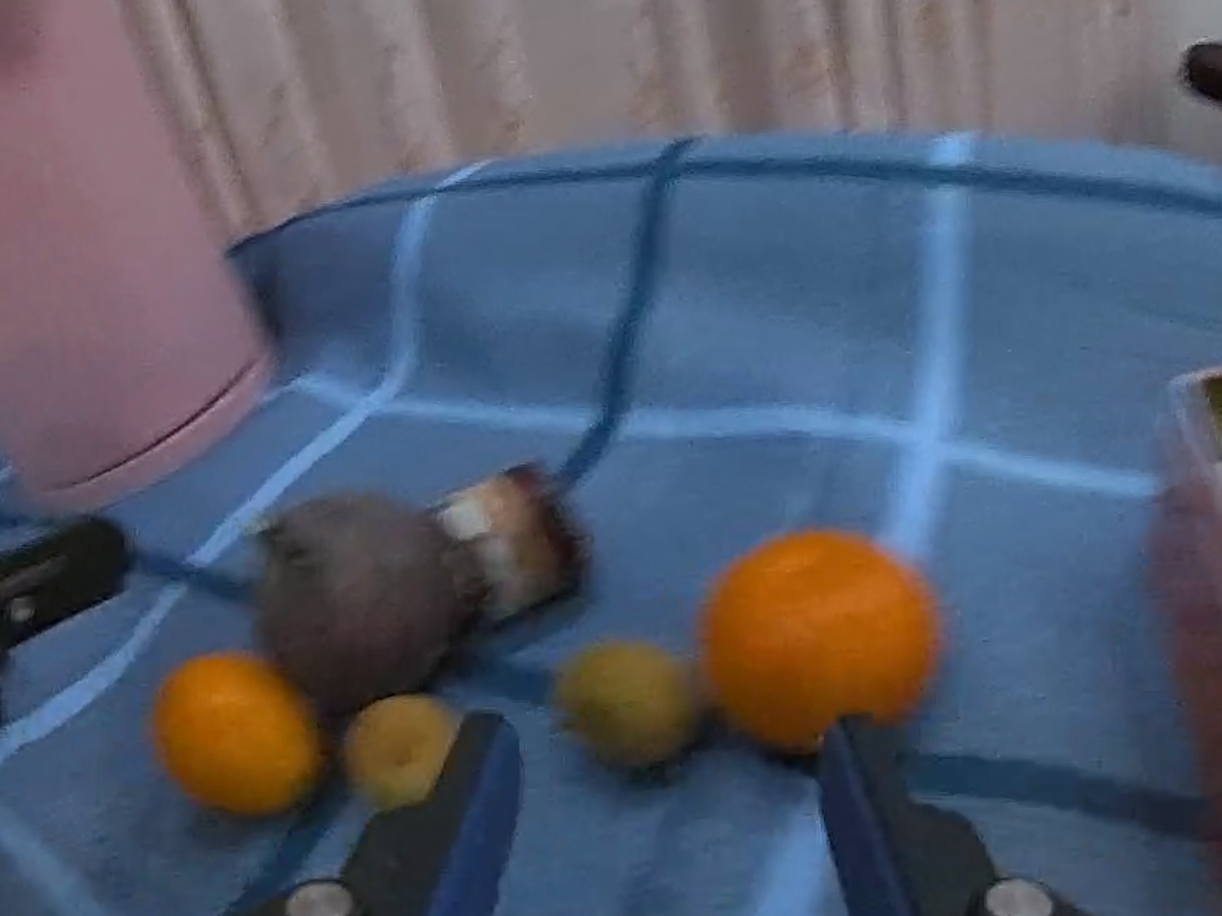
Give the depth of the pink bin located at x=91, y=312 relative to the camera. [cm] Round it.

I'd estimate 28 centimeters.

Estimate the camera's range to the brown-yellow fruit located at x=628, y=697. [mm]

Its depth is about 169 millimeters.

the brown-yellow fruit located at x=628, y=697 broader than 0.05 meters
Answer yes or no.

No.

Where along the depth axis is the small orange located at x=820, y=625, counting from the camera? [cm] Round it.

16 centimeters, roughly.

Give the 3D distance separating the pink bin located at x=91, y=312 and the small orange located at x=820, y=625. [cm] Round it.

My estimate is 29 centimeters.

